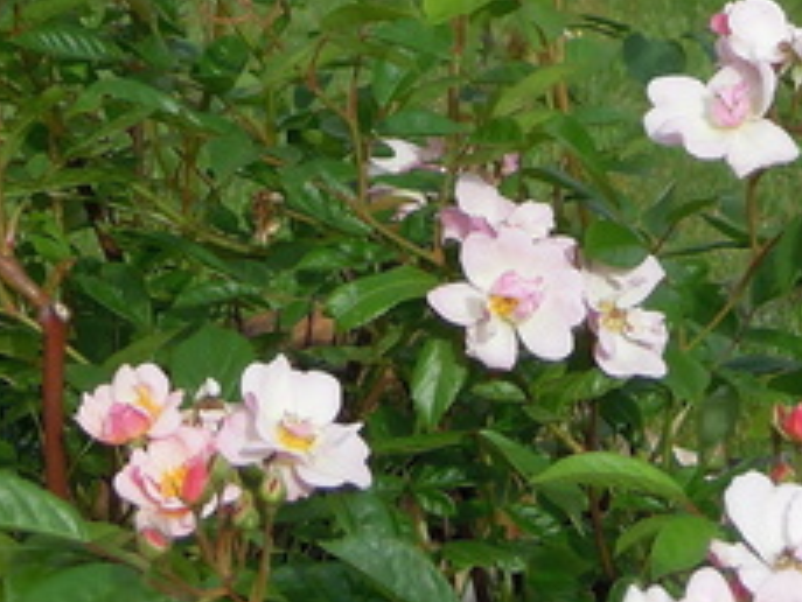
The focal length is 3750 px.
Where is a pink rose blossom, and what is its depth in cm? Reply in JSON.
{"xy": [513, 299], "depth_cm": 152.0}
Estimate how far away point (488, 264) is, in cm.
152.8
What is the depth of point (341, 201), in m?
1.564
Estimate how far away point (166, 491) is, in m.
1.466
